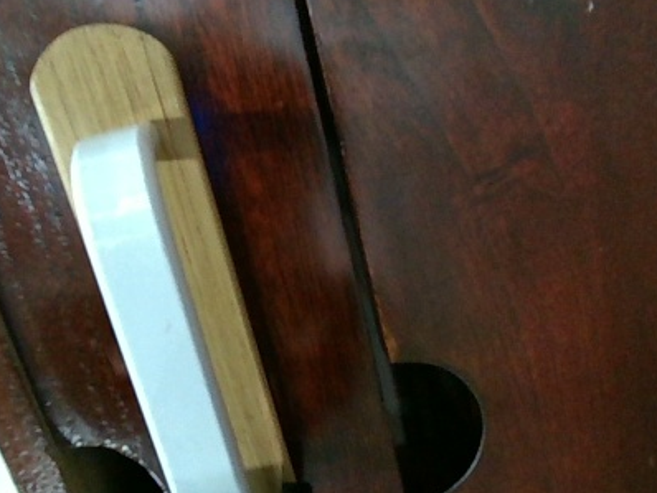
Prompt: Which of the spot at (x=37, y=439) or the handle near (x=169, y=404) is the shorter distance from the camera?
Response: the handle near (x=169, y=404)

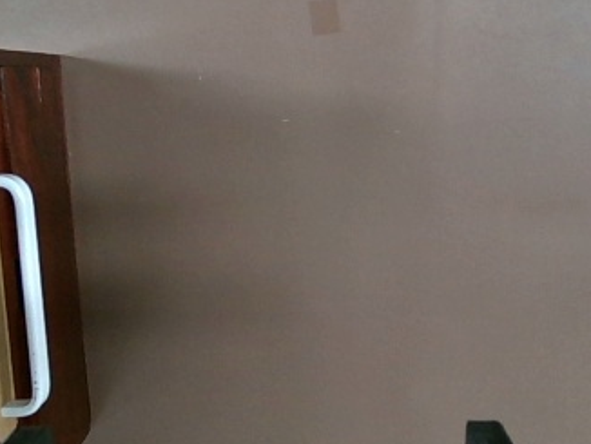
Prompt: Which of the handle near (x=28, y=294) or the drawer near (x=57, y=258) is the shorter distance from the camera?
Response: the handle

